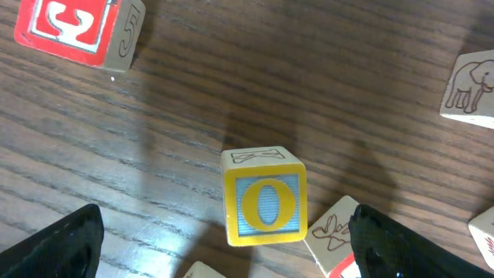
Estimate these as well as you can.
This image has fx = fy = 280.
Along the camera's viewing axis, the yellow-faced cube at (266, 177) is 10 centimeters out.
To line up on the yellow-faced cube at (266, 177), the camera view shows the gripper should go up.
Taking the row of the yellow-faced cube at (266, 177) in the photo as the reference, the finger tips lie below it.
